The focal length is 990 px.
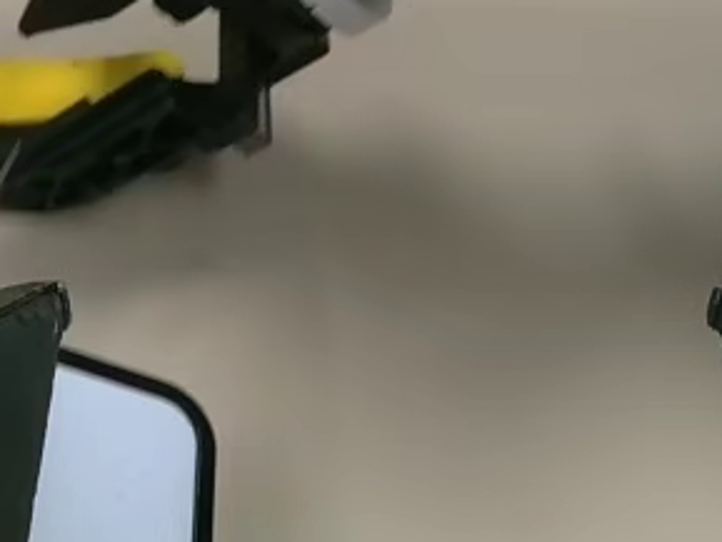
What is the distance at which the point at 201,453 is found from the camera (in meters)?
0.223

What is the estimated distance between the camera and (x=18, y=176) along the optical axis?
29.1cm

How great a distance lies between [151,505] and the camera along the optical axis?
208 mm

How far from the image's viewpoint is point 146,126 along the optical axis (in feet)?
0.908

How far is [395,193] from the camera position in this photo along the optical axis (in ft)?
0.982

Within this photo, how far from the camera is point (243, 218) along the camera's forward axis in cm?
29.7

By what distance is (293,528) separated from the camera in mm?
230

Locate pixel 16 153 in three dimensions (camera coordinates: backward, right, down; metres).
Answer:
(-0.293, -0.104, -0.035)

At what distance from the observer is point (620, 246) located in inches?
11.14

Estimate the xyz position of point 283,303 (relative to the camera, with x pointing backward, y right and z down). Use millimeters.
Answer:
(-275, -22, 9)

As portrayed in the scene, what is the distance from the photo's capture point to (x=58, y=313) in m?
0.105

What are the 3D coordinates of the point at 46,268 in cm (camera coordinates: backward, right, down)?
(-28.8, -9.3, -0.1)
